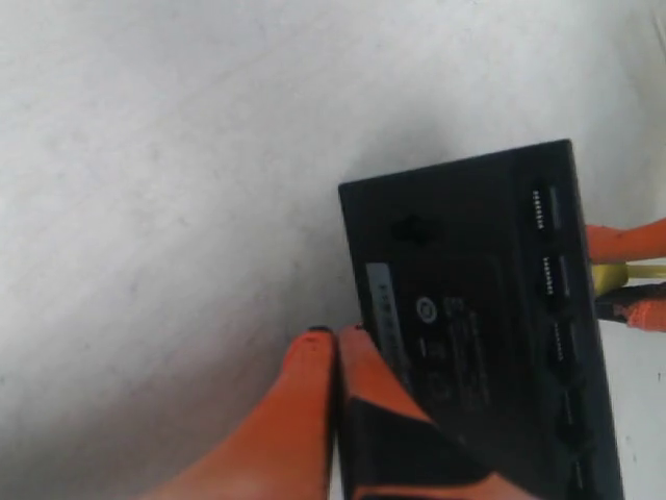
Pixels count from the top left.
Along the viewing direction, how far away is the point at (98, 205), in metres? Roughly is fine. 0.10 metres
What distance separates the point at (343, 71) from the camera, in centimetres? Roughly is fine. 14 centimetres
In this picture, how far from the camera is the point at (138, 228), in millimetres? 106 millimetres
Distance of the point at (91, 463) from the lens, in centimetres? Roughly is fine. 10 centimetres
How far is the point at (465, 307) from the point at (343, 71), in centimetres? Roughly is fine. 7 centimetres
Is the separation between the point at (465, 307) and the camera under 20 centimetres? yes
